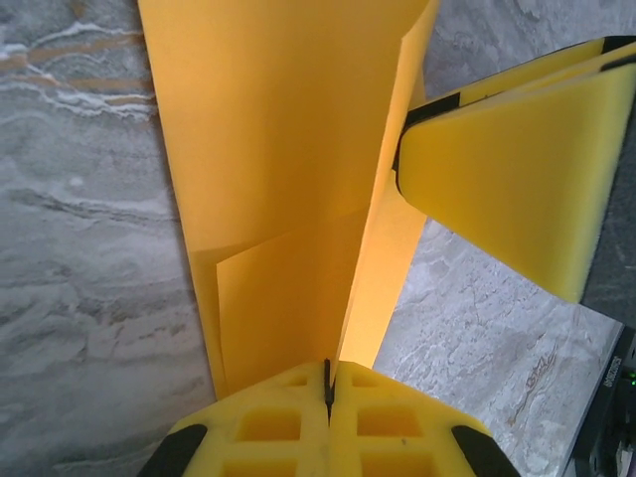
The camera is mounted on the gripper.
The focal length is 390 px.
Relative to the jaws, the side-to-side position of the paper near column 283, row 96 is 1.1 cm to the left.
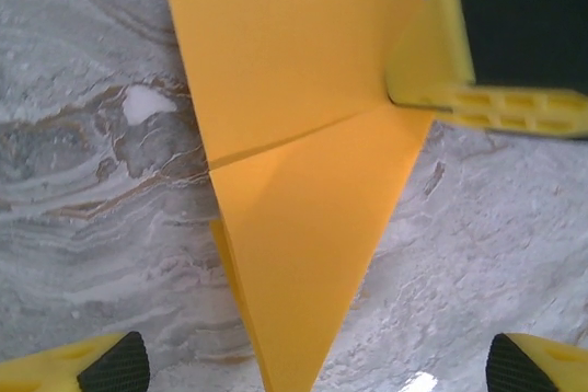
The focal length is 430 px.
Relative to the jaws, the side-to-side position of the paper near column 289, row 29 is 1.1 cm to the left.
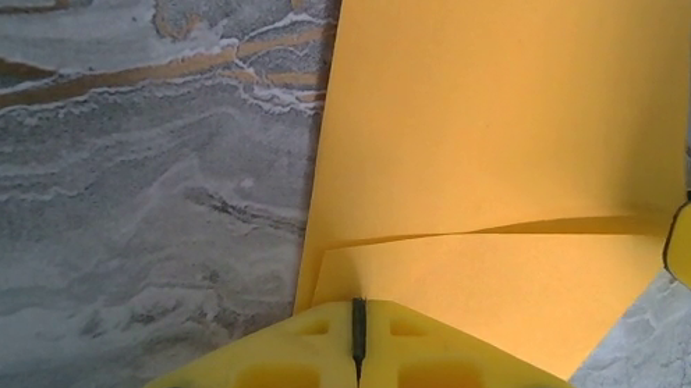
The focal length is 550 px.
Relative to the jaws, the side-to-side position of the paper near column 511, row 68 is 2.9 cm to the right.
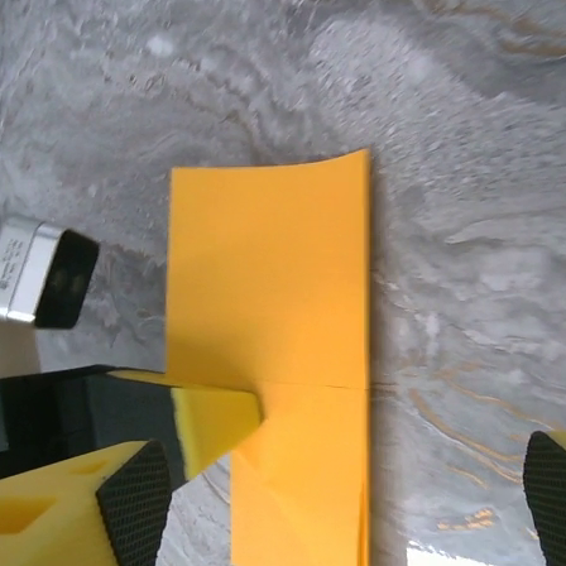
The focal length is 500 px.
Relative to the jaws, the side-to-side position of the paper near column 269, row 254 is 3.4 cm to the left.
